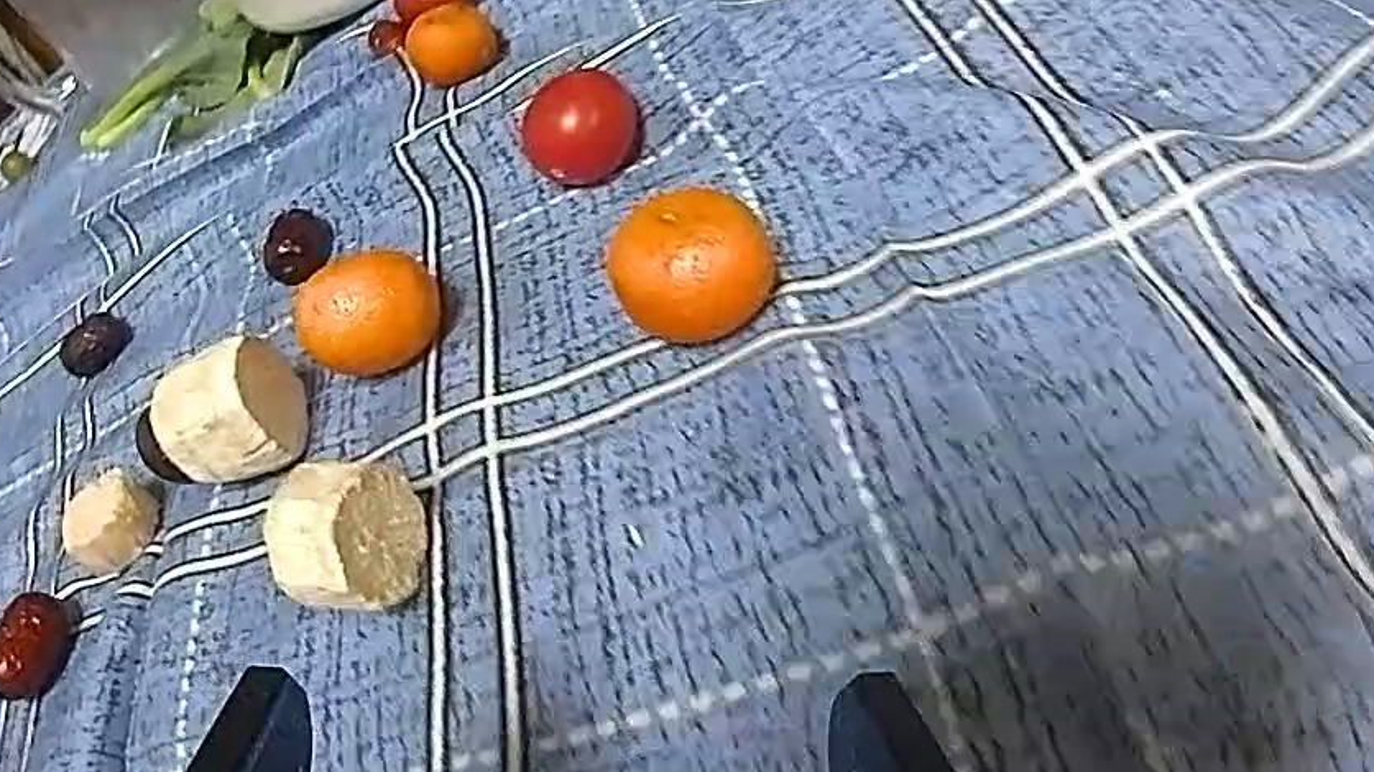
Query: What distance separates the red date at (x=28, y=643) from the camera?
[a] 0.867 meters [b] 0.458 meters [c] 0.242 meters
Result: [c] 0.242 meters
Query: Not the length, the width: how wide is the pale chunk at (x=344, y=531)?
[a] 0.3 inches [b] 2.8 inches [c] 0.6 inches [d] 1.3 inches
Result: [d] 1.3 inches
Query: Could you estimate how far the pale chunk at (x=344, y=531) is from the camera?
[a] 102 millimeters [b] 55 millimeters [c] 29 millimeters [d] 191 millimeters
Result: [d] 191 millimeters
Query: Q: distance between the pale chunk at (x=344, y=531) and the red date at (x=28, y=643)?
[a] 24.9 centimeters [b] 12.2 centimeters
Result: [b] 12.2 centimeters
